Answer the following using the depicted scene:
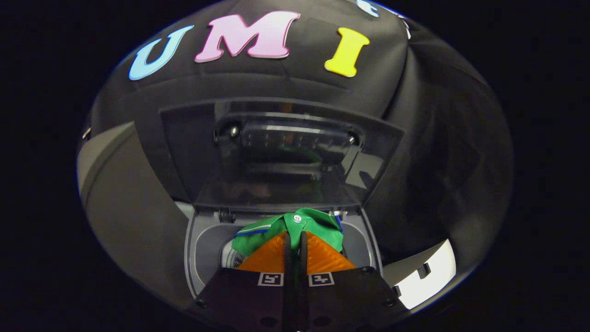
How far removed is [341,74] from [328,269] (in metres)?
0.690

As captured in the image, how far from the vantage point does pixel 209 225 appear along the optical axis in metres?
0.230

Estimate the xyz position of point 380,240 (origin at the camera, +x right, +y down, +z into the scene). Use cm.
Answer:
(52.4, 50.1, 76.1)

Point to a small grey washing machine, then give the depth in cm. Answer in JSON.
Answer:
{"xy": [203, 249], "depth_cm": 20.1}

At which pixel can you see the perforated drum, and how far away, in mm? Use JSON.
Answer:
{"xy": [229, 258], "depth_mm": 245}

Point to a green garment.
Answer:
(299, 226)

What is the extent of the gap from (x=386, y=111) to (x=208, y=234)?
0.929m

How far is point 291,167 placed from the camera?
209mm

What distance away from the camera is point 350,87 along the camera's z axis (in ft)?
1.755

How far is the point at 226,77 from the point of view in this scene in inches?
15.63

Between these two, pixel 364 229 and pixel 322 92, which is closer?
pixel 364 229

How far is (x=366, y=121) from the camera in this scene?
6.78 inches

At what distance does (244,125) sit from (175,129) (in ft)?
0.314

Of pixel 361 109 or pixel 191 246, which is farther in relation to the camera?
pixel 361 109

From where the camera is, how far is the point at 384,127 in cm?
18.2

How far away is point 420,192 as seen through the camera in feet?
1.778

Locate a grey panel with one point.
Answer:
(120, 184)

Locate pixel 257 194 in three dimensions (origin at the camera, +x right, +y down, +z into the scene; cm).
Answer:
(-6.6, 4.3, 24.0)

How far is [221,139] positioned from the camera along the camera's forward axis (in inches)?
6.26

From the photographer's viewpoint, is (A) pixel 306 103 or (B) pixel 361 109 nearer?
(A) pixel 306 103

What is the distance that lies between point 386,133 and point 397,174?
0.617 m
